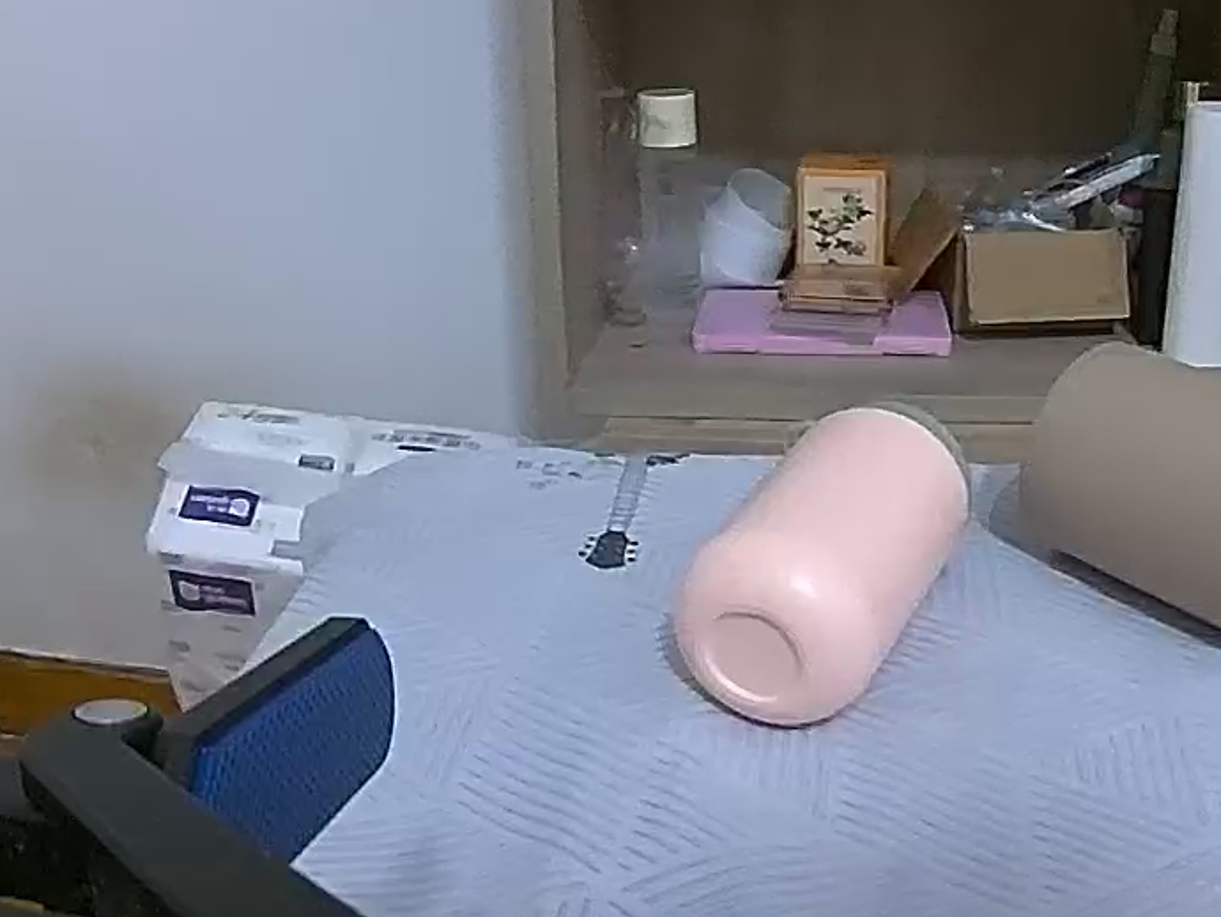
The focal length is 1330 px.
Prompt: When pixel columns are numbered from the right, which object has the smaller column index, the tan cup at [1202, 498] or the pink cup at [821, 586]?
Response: the tan cup

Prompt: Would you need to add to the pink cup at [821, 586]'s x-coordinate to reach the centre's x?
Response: no

